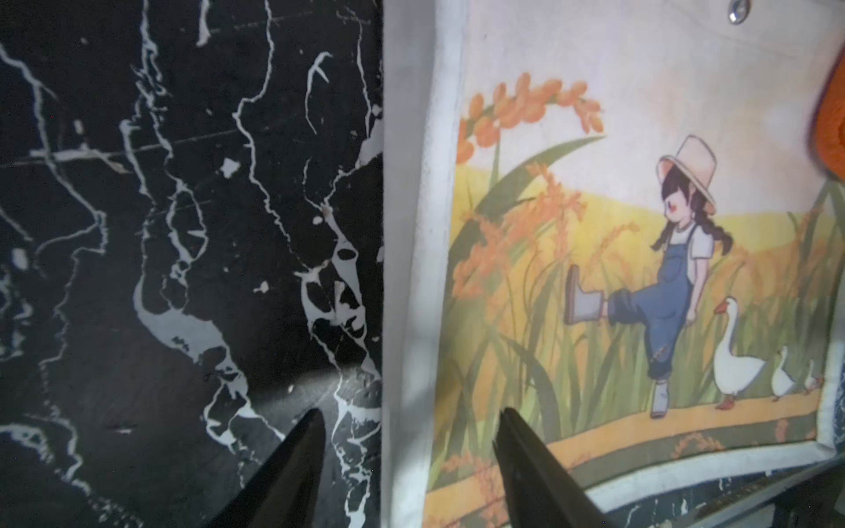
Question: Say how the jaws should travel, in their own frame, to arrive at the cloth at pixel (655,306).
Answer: 4.8 inches to the right, 0.0 inches up and 2.3 inches forward

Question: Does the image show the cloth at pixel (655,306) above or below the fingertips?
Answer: above

